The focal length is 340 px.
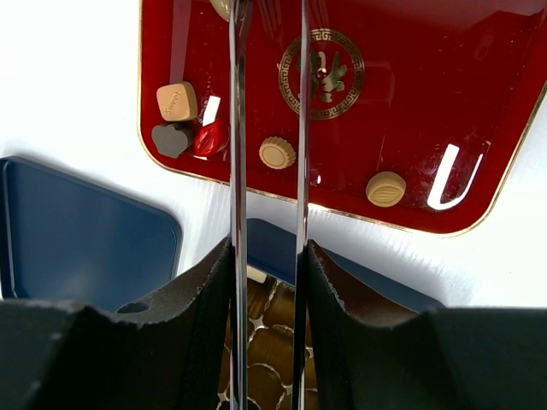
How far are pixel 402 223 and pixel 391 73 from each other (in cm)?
9.4

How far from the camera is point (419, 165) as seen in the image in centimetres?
21.8

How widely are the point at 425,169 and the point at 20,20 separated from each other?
31.3 centimetres

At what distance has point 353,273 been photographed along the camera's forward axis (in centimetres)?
23.8

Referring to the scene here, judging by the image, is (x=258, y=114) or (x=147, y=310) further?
(x=258, y=114)

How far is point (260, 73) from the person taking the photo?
22.1 centimetres

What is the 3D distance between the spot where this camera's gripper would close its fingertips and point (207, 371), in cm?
7.4

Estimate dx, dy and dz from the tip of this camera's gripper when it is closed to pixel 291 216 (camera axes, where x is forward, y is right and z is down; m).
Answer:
(0.104, 0.015, -0.009)

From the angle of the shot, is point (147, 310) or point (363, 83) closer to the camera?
point (147, 310)

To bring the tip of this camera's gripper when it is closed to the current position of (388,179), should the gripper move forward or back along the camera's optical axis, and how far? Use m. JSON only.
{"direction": "forward", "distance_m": 0.065}

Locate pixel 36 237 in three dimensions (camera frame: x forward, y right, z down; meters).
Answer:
(0.327, -0.235, 0.033)

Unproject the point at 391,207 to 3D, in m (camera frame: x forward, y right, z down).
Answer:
(0.227, 0.079, 0.002)

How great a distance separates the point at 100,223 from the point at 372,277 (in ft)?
0.780

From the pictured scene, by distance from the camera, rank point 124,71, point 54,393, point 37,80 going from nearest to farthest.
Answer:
1. point 54,393
2. point 124,71
3. point 37,80

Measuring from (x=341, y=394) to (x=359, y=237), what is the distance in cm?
18.4

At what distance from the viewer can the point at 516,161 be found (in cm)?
20.4

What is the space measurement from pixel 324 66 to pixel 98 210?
0.226 metres

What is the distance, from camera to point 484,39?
0.186 metres

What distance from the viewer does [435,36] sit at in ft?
0.626

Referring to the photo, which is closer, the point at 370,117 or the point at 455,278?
the point at 370,117

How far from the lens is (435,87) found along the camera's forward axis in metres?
0.200

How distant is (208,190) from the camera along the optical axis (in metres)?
0.262

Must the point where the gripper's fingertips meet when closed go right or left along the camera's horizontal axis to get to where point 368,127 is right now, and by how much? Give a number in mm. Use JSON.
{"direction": "right", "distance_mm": 64}

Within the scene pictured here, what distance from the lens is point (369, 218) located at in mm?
218

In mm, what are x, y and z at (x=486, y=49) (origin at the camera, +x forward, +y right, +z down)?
(187, 120, -87)

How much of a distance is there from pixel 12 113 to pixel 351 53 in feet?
0.921

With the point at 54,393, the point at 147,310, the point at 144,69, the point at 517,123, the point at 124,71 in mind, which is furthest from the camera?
the point at 124,71
